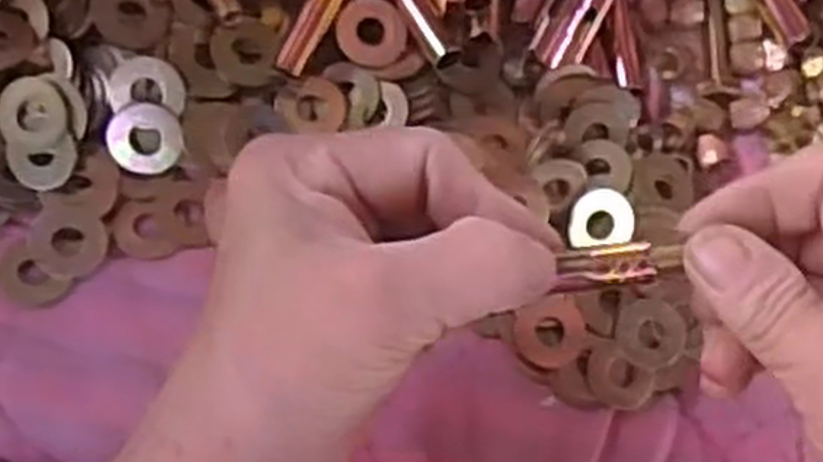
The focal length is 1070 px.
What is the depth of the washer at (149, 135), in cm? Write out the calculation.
Edges: (104, 140), (184, 140)
True size ≈ 2.7 cm
Size in the image = 184 - 104 = 80 px
Depth = focal length * true size / size in the image = 1070 * 2.7 / 80 = 36.1 cm
